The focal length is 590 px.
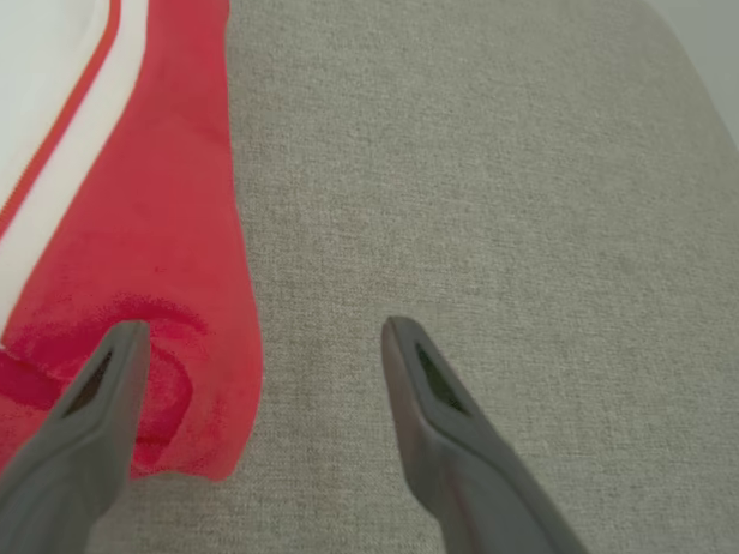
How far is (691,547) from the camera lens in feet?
0.67

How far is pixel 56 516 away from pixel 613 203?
261mm

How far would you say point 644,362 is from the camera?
0.23m

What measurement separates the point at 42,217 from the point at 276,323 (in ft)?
0.24

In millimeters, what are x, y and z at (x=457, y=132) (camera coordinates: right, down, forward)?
(36, -60, 258)

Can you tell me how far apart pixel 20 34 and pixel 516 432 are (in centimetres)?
19.9

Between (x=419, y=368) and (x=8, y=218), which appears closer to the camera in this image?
(x=419, y=368)

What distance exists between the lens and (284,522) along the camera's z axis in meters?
0.16

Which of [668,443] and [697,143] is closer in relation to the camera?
[668,443]

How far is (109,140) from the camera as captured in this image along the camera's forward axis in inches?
6.41

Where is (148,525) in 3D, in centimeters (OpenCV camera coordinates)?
(-5.9, 6.6, 14.5)

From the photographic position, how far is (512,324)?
219 millimetres

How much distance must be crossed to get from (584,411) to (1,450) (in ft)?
0.61

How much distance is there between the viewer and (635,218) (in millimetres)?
275

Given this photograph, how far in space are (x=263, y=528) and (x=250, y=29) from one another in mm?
195

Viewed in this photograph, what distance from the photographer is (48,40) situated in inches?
6.64

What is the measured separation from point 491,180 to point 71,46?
0.16 meters

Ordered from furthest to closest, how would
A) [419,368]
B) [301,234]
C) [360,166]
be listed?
1. [360,166]
2. [301,234]
3. [419,368]

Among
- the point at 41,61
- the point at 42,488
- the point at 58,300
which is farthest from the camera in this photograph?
the point at 41,61

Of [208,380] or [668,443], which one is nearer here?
[208,380]

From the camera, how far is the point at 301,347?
18.3 cm

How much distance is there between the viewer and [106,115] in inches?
6.53

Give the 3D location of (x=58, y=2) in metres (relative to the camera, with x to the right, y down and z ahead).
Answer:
(-0.097, -0.086, 0.176)
